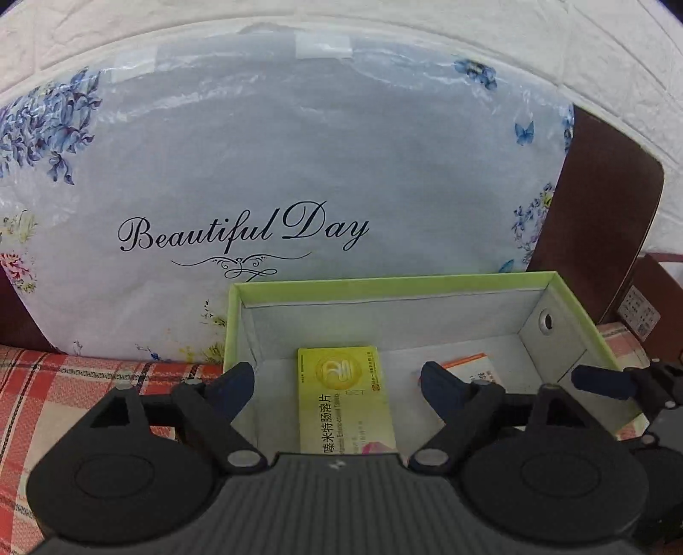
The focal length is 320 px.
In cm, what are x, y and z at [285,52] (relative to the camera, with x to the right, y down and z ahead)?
(-2.6, -12.1, 12.9)

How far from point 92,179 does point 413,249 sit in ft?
0.734

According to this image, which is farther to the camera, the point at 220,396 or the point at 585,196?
the point at 585,196

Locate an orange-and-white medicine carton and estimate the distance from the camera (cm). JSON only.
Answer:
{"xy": [474, 369], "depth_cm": 24.4}

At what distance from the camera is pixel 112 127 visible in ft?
0.434

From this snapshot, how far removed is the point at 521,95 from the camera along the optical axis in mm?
151

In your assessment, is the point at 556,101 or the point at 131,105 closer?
the point at 131,105

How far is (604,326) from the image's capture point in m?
0.321

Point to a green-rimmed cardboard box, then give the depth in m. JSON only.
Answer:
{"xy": [383, 281], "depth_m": 0.219}

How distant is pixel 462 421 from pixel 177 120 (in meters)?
0.188

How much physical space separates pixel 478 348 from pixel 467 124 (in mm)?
206

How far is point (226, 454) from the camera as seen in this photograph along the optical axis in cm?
6.1

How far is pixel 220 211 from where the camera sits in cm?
18.1

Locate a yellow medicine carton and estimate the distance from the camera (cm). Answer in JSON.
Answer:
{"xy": [346, 401], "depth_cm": 22.0}

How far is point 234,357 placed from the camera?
0.565 ft

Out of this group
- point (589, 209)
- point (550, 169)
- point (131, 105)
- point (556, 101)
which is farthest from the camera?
point (589, 209)

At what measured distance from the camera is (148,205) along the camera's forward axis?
169 millimetres

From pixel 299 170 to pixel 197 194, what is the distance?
0.064m

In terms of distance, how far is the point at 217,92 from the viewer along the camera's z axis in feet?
0.446

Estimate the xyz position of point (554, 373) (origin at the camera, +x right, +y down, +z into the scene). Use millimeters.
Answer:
(204, 79, 238)
